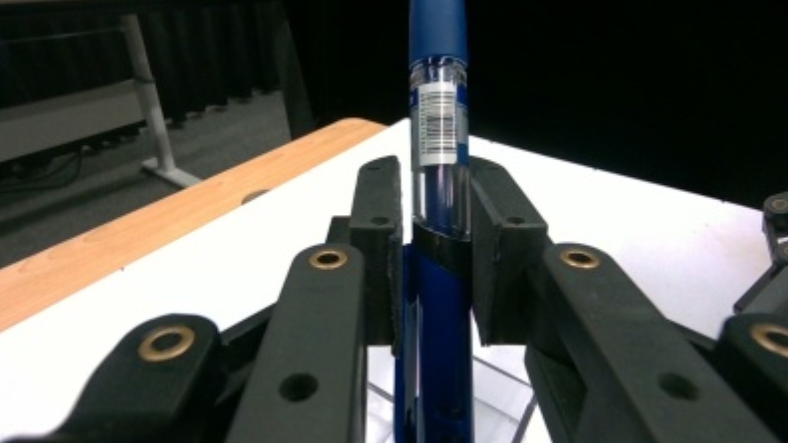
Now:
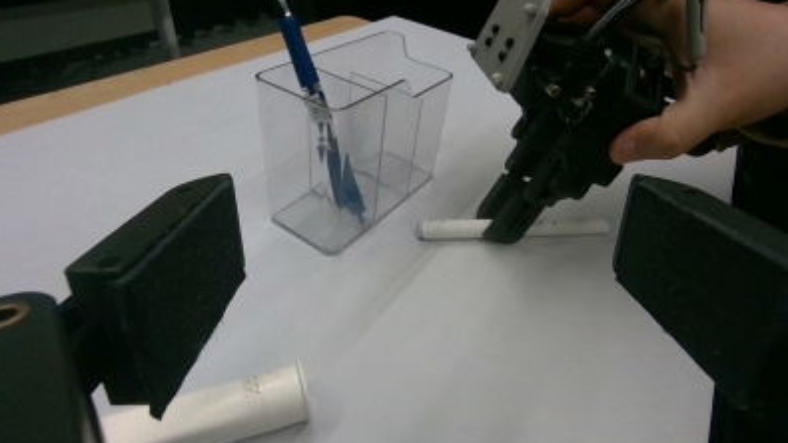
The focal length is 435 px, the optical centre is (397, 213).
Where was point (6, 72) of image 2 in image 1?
out of view
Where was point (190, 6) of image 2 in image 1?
[181, 90]
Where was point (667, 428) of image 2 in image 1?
out of view
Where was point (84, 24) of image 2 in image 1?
[68, 122]
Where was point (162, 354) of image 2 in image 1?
on the gripper
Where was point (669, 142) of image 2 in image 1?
out of view
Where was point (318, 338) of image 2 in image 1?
out of view
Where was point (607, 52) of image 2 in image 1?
out of view
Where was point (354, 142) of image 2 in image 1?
out of view
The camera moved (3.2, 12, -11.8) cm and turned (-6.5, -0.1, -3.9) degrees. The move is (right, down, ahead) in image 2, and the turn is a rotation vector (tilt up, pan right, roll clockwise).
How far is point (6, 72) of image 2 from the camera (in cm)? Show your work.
In image 1: out of view, so can't triangulate
Depth ≈ 164.1 cm
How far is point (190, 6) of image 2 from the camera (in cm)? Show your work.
In image 1: (181, 90)
Lens distortion: small
With the camera's turn undone = (181, 90) rotated by (6.5, 0.1, 3.9) degrees = (184, 20)
Parallax in y = 20 − 6 = 14 px
Pixels from centre = 20 − 213 = -193 px
Depth = (focal length × move down − pixels from centre × move ahead) ÷ parallax = (435 × 12 − (-193) × (-11.8)) ÷ 14 = (5220 − 2277.4) ÷ 14 = 2942.6 ÷ 14 = 210.2 cm
